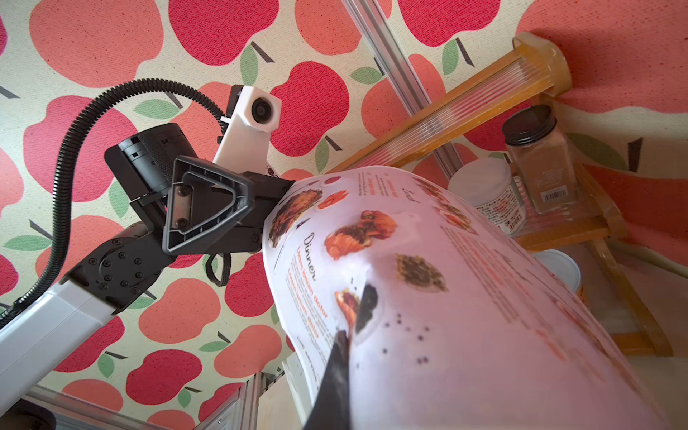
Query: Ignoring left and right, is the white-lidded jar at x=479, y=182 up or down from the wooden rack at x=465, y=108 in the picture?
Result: down
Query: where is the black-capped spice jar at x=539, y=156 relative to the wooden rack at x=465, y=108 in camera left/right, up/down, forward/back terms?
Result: right: 5.9 cm, down: 5.7 cm, back: 3.1 cm
